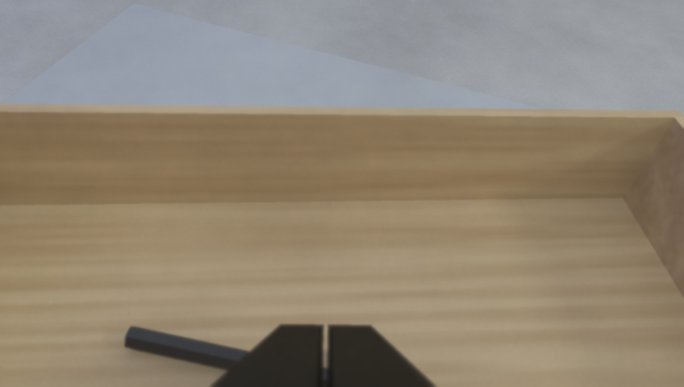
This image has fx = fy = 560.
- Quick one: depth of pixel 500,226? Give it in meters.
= 0.152
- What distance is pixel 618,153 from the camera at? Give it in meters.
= 0.150
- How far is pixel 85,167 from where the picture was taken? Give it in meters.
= 0.136
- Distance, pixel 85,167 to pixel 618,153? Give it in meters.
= 0.137
